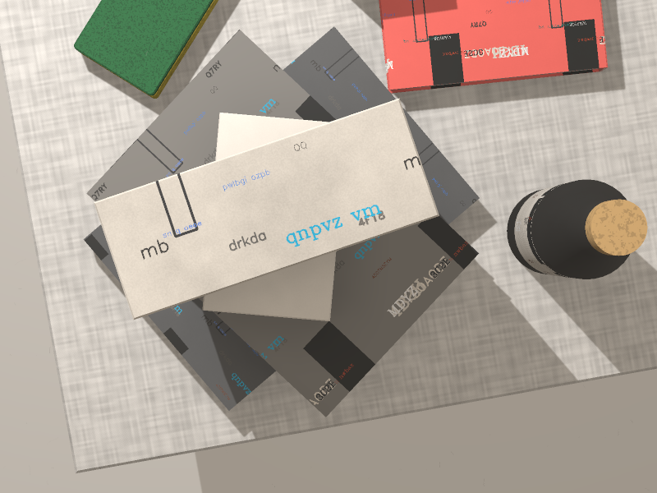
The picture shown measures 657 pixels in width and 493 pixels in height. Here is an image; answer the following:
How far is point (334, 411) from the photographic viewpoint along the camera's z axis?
0.966 meters

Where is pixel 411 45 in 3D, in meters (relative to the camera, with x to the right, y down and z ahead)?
(0.056, -0.137, 0.942)

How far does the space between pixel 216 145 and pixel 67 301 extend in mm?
158

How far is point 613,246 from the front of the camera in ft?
2.412

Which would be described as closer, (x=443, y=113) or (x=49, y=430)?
(x=443, y=113)

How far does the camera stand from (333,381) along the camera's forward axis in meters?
0.921

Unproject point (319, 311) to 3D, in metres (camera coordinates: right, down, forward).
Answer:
(-0.006, 0.041, 0.876)

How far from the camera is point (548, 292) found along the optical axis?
0.966 metres

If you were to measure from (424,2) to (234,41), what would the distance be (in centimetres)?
13.3

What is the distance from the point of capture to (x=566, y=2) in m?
0.942

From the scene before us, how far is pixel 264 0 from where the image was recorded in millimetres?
966

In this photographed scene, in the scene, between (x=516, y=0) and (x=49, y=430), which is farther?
(x=49, y=430)

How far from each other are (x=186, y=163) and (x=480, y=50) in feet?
0.702

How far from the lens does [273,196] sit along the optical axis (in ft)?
2.165

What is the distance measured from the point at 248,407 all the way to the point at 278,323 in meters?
0.079

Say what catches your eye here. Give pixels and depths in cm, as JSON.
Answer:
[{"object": "bottle", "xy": [576, 229], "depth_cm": 77.7}]

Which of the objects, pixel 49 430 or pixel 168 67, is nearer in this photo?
pixel 168 67

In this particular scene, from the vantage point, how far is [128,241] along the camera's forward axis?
660 mm
